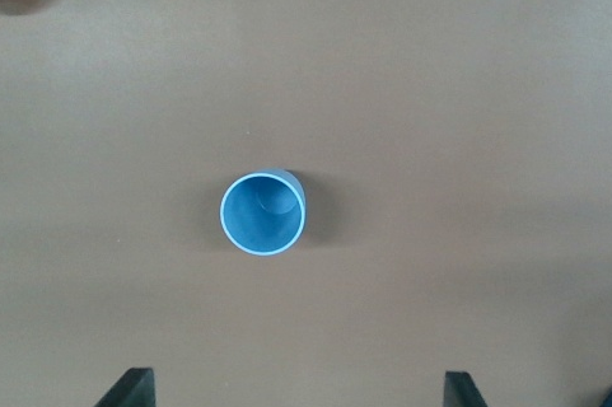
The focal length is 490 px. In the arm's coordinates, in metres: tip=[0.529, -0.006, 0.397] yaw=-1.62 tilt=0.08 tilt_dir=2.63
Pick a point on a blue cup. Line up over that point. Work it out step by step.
Blue cup: pixel (264, 202)
Where the gripper would land: (335, 192)
Gap right in the picture: about -0.080 m
Gap up in the picture: about -0.009 m
Picture right, in the arm's axes = (cos(yaw), sin(yaw)) = (cos(-1.62), sin(-1.62)) = (-0.049, -0.999)
Picture up, in the arm's axes = (-sin(yaw), cos(yaw)) = (0.999, -0.049)
Move = gap right * picture right + gap up * picture up = -0.080 * (-0.049, -0.999) + (-0.009) * (0.999, -0.049) = (-0.005, 0.080) m
Target = tip + move = (0.529, -0.006) + (-0.005, 0.080) = (0.524, 0.074) m
Distance to move = sqrt((-0.005)^2 + 0.080^2) = 0.080 m
Lined up before moving (within 0.02 m)? 0.080 >= 0.02, so no
